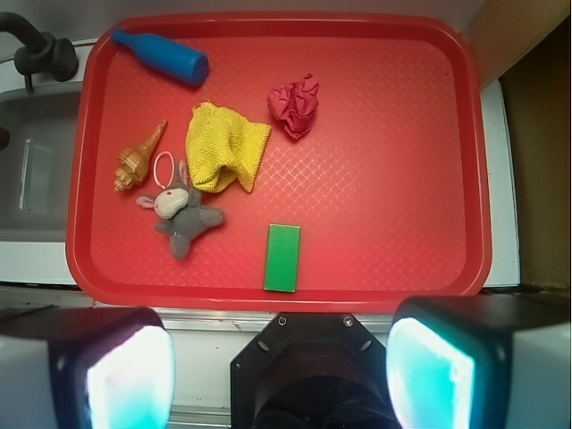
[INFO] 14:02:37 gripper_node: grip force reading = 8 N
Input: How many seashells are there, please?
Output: One seashell
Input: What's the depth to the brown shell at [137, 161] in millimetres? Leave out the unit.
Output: 280
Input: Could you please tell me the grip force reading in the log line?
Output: 8 N
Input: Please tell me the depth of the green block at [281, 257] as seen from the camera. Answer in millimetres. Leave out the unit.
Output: 277
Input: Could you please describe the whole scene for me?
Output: Several small objects are spread out on a tray with a textured surface, including a bottle, a shell, a cloth, a plush animal, a crumpled item and a rectangular block. A sink with a dark faucet is on the left, and the dark gripper with two brightly lit parts is at the bottom.
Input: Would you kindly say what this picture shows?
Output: The picture shows a view from above of a tray holding a handful of small, colourful objects beside a sink.
